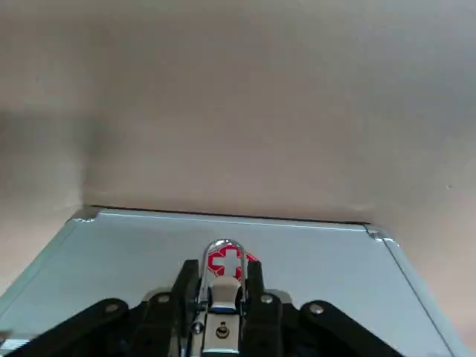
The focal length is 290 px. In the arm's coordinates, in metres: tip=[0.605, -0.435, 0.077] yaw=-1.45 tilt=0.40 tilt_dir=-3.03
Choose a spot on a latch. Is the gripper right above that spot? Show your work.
Latch: pixel (224, 285)
Going straight down, the gripper lands at: (224, 276)
Gap right in the picture ≈ 0.001 m
Gap up in the picture ≈ -0.001 m
Picture right, in the arm's axes = (cos(yaw), sin(yaw)) = (cos(-1.45), sin(-1.45)) = (0.121, -0.993)
Picture up, in the arm's axes = (-sin(yaw), cos(yaw)) = (0.993, 0.121)
Move = gap right × picture right + gap up × picture up = 0.001 × (0.121, -0.993) + (-0.001) × (0.993, 0.121) = (-0.001, -0.001) m
Target = tip + move = (0.605, -0.435) + (-0.001, -0.001) = (0.604, -0.436) m
Length of the move = √((-0.001)² + (-0.001)²) = 0.001 m
Lined up (within 0.02 m)? 0.001 < 0.02, so yes
